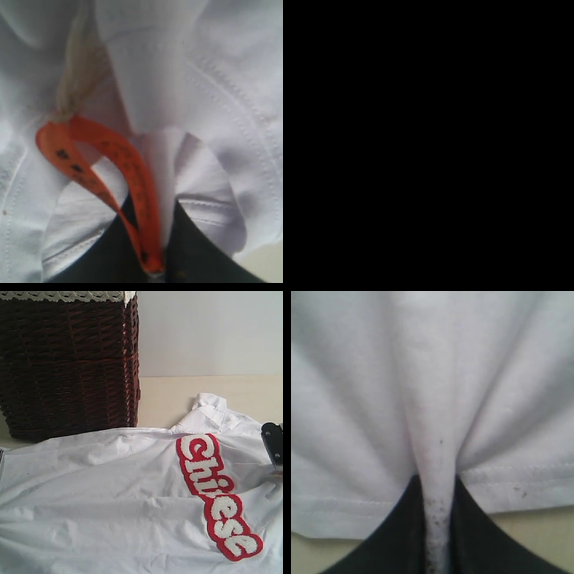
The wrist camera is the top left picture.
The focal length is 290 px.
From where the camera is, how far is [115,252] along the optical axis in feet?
0.244

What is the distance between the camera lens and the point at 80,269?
67 millimetres

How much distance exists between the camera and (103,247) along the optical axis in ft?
0.253

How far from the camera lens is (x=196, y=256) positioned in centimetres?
7.2

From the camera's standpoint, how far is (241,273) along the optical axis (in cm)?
6.5

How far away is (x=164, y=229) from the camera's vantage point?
86 millimetres

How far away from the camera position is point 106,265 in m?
0.068
